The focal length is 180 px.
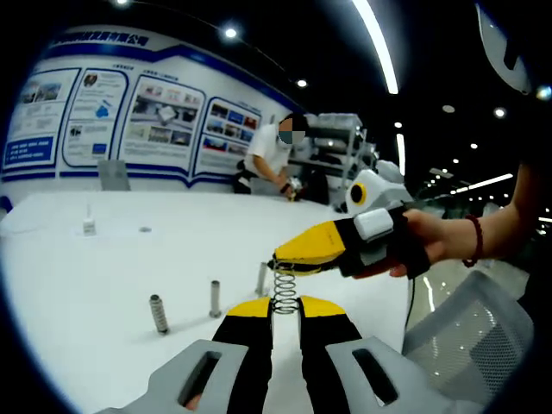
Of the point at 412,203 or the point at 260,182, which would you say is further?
the point at 260,182

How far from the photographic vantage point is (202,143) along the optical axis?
2.104 m

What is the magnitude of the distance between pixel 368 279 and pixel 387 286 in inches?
2.19

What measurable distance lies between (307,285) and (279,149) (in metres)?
1.450

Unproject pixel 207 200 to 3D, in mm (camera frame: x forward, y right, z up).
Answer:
(929, -392, 59)

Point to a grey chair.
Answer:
[466,337]

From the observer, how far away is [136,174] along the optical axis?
5.121ft

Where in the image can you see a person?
(272, 159)

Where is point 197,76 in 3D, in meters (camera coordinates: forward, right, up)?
(1.657, -1.034, 1.696)

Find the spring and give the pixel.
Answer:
(285, 290)

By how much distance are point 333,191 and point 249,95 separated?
192.1 centimetres

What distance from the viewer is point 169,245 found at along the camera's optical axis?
37.0 centimetres

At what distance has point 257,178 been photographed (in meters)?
1.601

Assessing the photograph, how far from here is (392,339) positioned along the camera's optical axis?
0.197 metres

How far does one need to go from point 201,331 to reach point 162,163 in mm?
2174

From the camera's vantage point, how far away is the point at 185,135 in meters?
1.879

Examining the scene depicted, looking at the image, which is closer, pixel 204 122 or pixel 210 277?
pixel 210 277

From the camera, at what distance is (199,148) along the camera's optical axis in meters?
2.099

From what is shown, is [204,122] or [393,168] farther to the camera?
[204,122]

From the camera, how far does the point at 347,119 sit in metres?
2.191
